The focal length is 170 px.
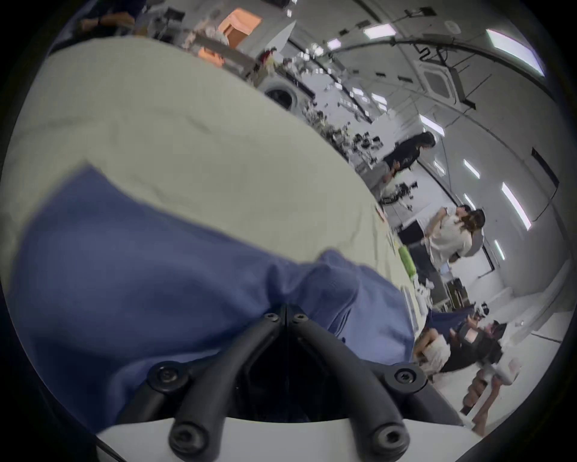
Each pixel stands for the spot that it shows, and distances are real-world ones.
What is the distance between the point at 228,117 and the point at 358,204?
0.477 meters

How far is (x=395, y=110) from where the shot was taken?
194.95 inches

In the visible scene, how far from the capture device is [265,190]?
0.677 feet

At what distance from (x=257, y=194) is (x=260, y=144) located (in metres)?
0.140

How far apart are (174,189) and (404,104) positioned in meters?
8.397

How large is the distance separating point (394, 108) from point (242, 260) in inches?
330.44

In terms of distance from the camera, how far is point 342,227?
12.81 inches

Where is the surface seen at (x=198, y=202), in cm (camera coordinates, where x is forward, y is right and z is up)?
(12.9, -7.6, 2.4)

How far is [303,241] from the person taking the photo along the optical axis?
0.208 metres

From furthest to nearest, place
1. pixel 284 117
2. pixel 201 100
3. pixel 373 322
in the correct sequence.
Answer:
1. pixel 284 117
2. pixel 201 100
3. pixel 373 322

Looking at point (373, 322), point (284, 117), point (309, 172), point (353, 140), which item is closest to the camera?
point (373, 322)

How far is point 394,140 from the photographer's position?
5746 millimetres

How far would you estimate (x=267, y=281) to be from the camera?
4.74 inches

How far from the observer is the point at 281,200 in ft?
0.723

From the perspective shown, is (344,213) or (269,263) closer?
(269,263)

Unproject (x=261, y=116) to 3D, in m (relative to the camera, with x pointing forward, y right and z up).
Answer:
(0.390, -0.073, 0.312)

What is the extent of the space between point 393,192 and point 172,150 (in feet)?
16.204

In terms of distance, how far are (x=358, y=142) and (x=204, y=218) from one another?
6.177 metres

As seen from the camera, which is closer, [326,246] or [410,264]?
[326,246]

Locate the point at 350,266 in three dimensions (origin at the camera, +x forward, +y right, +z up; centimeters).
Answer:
(22.4, 8.6, -4.9)

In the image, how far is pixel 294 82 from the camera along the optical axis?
4.631 feet

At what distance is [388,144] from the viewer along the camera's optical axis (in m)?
5.918

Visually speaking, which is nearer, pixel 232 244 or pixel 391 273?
pixel 232 244
